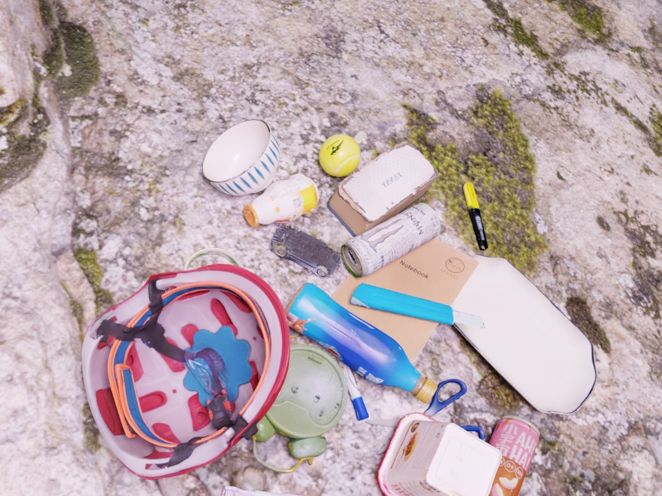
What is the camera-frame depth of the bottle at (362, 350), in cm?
82.7
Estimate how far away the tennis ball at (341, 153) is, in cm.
98.1
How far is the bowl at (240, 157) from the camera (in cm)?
91.3
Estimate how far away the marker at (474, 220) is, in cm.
103.8
